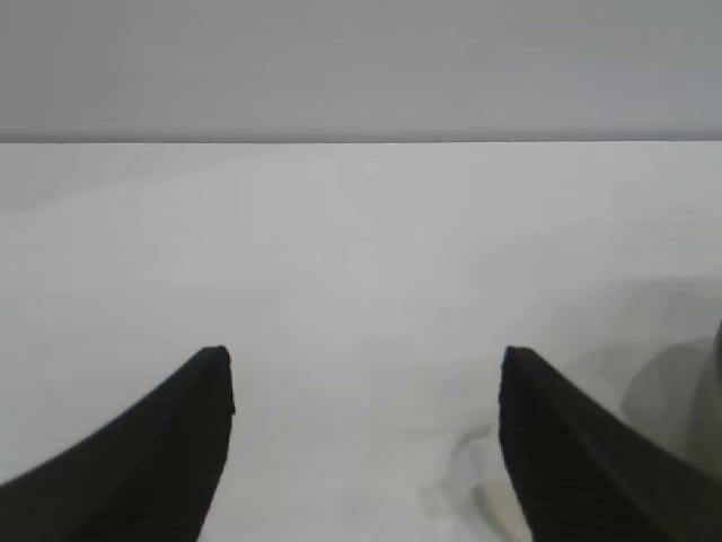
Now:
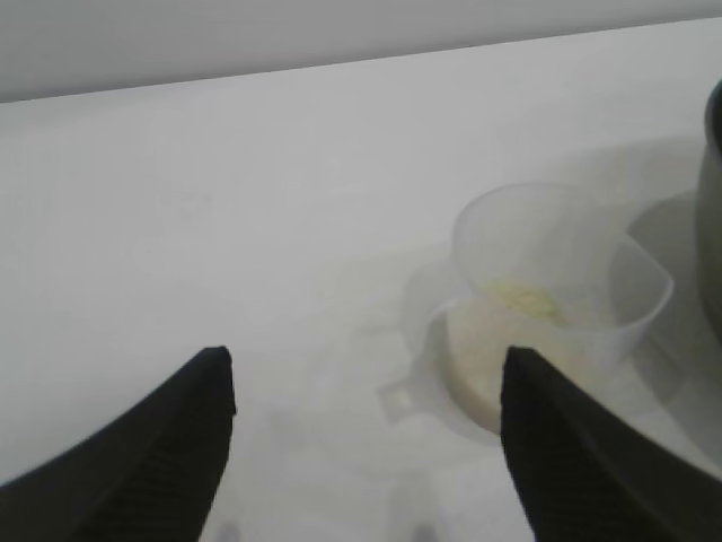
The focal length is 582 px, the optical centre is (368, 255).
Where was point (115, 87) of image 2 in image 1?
[221, 140]
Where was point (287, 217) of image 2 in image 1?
[360, 308]
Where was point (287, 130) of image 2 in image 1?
[366, 214]
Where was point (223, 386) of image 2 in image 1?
on the gripper
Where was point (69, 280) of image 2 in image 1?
[186, 343]
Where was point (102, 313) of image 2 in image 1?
hidden
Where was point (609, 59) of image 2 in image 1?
[658, 178]
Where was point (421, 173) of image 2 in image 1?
[475, 280]
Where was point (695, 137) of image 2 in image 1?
[717, 280]
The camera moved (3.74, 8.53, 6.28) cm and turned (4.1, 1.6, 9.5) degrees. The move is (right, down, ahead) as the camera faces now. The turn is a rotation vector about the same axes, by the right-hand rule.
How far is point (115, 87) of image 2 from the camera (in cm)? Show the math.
In image 1: (221, 140)
Lens distortion: small
Corrected for the turn = (221, 140) rotated by (-4.1, -1.6, -9.5) degrees = (192, 209)
Disparity in y = 209 - 87 = 122 px
Pixels from centre = 209 - 255 = -46 px
Depth = (focal length × move down - pixels from centre × move ahead) / disparity = (582 × 8.53 - (-46) × 6.28) / 122 = (4964.46 - (-288.88)) / 122 = 5253.34 / 122 = 43.1 cm
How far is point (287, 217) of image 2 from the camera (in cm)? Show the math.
In image 1: (360, 308)
Lens distortion: small
Corrected for the turn = (360, 308) rotated by (-4.1, -1.6, -9.5) degrees = (356, 352)
Disparity in y = 352 - 217 = 135 px
Pixels from centre = 352 - 255 = 97 px
Depth = (focal length × move down - pixels from centre × move ahead) / disparity = (582 × 8.53 - 97 × 6.28) / 135 = (4964.46 - 609.16) / 135 = 4355.3 / 135 = 32.3 cm
